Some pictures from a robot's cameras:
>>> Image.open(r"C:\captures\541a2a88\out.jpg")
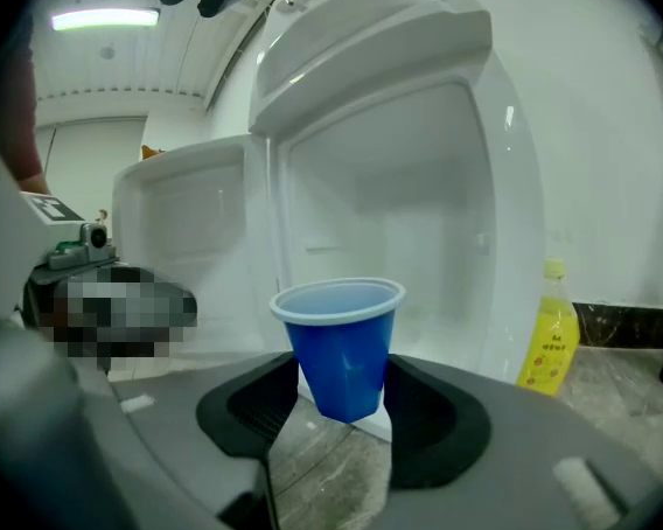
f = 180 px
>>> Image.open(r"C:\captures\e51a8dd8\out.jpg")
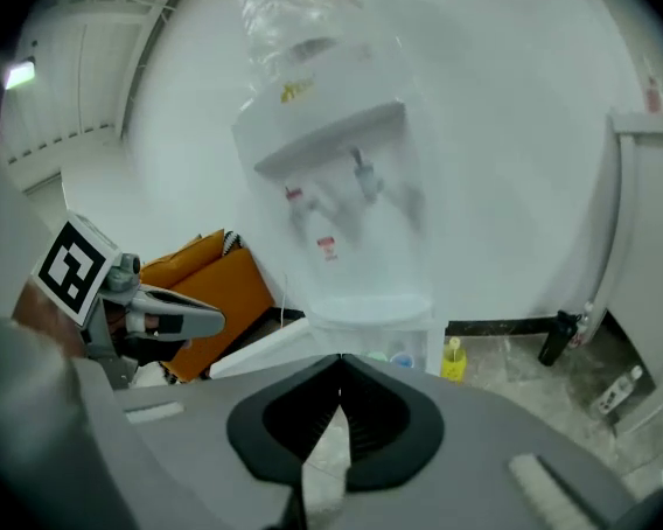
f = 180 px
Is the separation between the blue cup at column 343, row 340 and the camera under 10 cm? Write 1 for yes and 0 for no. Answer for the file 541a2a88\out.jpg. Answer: 1
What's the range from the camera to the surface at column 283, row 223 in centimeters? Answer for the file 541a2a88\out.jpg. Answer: 24.6 cm or so.
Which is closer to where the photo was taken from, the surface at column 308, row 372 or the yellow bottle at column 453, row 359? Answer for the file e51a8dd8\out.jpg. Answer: Should be the surface at column 308, row 372.
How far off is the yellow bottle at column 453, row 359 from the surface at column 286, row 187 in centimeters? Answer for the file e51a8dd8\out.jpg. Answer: My estimate is 68.6 cm.
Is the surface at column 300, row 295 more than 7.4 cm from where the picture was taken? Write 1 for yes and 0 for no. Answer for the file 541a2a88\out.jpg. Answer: 1
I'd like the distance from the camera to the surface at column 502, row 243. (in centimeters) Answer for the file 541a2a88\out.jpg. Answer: That's 9.3 cm.
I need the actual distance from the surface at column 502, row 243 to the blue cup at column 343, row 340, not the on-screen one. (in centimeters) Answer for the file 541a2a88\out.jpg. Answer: Straight line: 12.8 cm.
